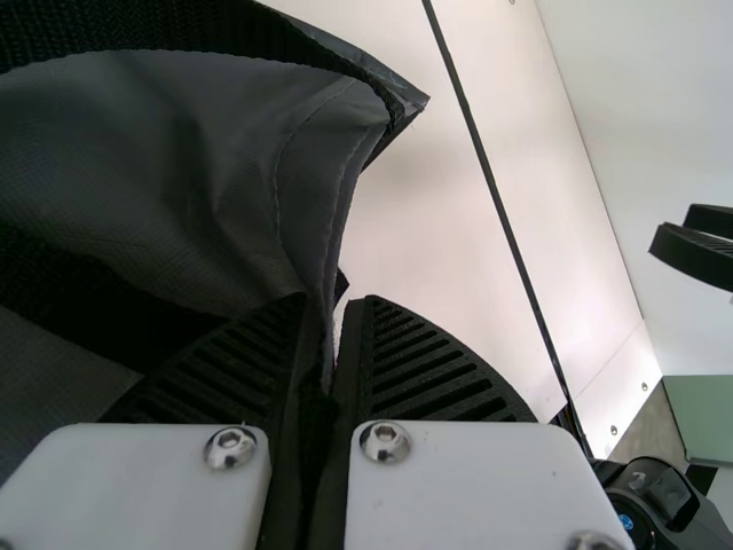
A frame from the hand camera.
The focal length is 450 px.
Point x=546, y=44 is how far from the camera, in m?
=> 0.744
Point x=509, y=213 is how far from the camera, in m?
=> 0.583
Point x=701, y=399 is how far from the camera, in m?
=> 2.345
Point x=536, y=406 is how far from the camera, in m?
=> 0.540
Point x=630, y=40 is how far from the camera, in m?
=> 0.671
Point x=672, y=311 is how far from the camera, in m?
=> 0.745
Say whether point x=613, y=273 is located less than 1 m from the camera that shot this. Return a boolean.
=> true
